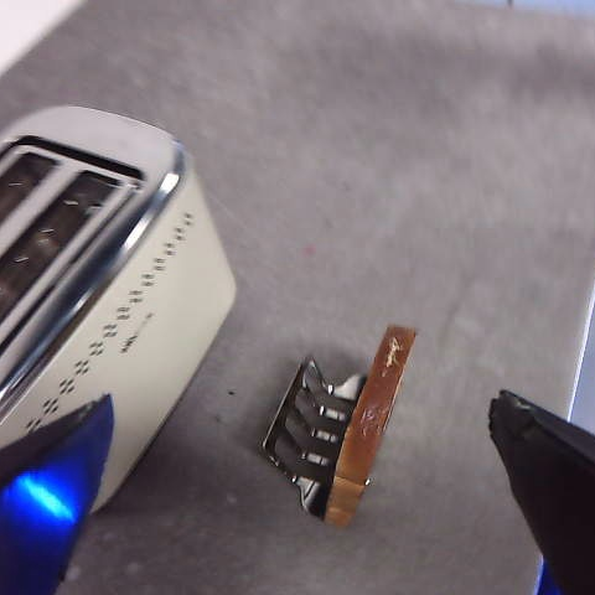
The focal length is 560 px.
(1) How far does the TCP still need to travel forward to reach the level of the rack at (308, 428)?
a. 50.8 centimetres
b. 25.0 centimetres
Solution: b
